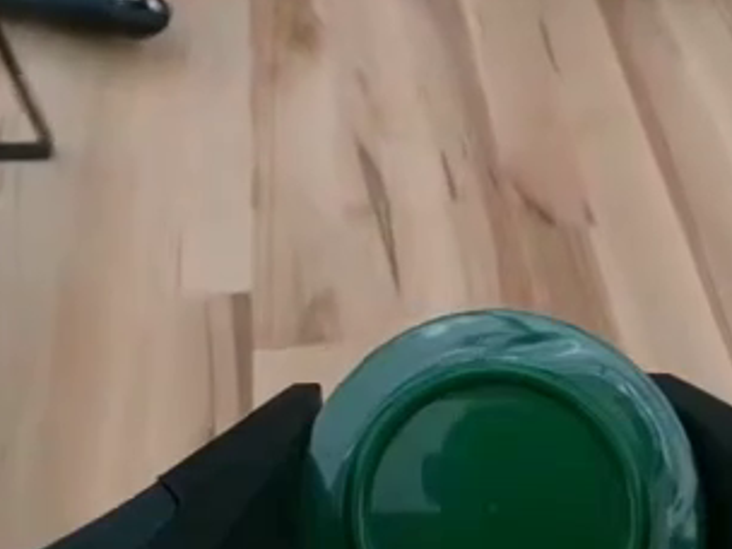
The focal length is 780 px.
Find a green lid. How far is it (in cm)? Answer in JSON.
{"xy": [502, 494], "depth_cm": 7.8}
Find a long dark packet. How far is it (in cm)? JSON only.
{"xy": [66, 1], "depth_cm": 44.8}
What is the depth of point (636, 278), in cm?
39.6
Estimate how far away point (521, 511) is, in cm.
7.7
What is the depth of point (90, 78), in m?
0.448
